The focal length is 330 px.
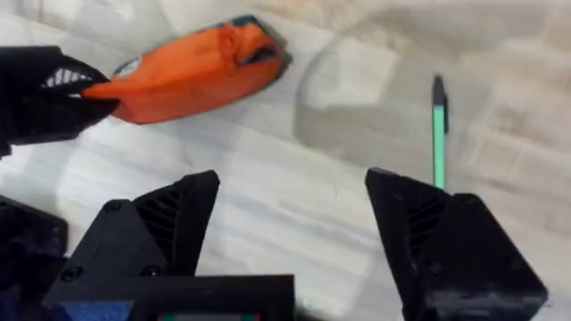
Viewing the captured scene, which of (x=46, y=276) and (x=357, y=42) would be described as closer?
(x=357, y=42)

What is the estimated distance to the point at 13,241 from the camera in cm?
52.8

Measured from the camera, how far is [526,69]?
13.38 inches

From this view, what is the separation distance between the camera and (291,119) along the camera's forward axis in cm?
40.3

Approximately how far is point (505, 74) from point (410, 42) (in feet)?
0.342

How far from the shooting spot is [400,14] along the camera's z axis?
345 mm

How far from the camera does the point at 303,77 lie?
0.384m

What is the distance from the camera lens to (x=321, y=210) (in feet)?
1.421

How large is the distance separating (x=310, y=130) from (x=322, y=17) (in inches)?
5.10

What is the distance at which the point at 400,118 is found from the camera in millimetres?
379

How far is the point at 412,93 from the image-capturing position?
36.8 cm

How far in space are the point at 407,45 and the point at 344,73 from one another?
2.84 inches

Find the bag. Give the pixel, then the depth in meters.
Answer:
(193, 72), 0.313 meters

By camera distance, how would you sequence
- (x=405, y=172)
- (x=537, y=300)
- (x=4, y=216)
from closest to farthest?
(x=537, y=300)
(x=405, y=172)
(x=4, y=216)

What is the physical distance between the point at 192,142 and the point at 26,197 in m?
0.313

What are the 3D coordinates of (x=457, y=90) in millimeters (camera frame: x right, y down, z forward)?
(184, -72, 358)

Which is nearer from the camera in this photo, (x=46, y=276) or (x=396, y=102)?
(x=396, y=102)

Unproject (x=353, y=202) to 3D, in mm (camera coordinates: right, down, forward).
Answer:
(83, 61, 421)
